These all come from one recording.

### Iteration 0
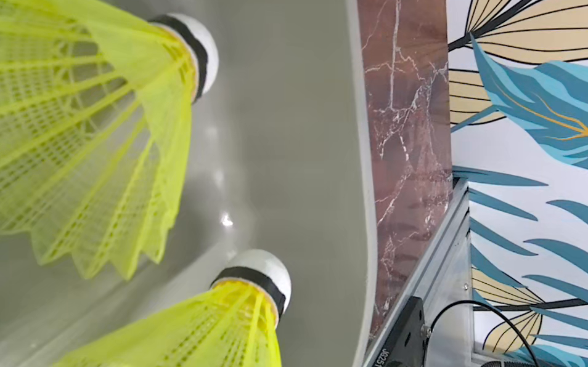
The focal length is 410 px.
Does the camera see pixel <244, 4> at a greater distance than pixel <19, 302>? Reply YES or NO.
YES
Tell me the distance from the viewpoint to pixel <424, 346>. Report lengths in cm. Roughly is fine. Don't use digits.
forty centimetres

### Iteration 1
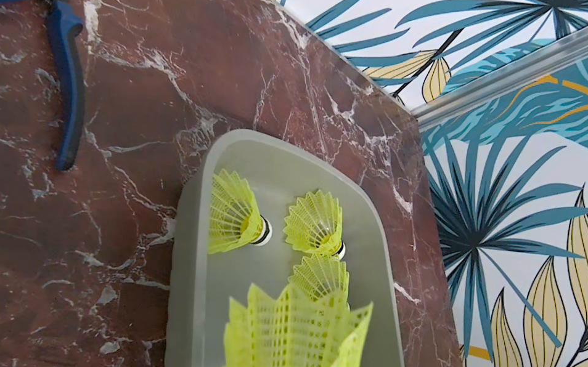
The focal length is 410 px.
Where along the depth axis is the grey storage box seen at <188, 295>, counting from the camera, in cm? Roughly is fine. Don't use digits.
twenty-six centimetres
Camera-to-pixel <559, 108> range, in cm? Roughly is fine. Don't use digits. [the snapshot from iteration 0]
forty-seven centimetres
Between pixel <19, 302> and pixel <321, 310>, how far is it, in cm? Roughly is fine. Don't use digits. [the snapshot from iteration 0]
ten centimetres
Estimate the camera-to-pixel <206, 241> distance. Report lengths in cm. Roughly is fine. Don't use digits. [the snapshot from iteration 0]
seventeen centimetres
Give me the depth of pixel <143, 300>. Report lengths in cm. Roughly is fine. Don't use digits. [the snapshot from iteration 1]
twenty-nine centimetres
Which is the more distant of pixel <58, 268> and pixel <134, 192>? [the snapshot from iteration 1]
pixel <134, 192>
